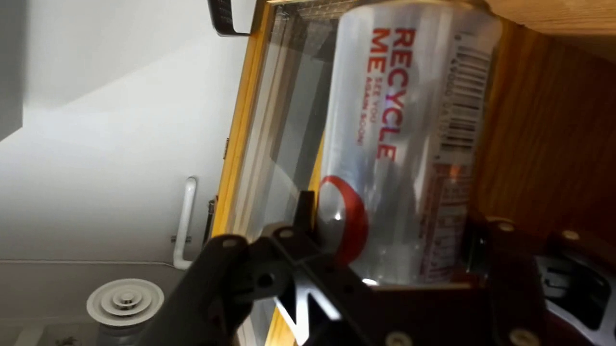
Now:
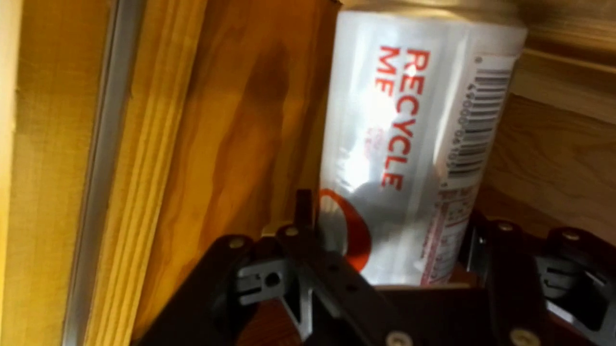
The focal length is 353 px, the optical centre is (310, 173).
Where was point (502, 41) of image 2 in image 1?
moved
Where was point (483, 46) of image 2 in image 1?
moved
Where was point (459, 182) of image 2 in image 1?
moved
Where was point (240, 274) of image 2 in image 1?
on the gripper
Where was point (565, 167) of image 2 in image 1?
out of view
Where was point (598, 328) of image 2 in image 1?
on the gripper
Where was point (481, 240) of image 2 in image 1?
on the gripper
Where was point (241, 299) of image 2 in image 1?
on the gripper
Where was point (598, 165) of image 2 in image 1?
out of view
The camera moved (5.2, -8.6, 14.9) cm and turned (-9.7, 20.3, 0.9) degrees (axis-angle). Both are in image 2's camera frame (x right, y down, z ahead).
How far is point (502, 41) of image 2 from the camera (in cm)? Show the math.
Same point in image 1: it moved, so can't triangulate
Depth ≈ 10.1 cm
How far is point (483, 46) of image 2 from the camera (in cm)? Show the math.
Same point in image 1: it moved, so can't triangulate
Depth ≈ 9.9 cm
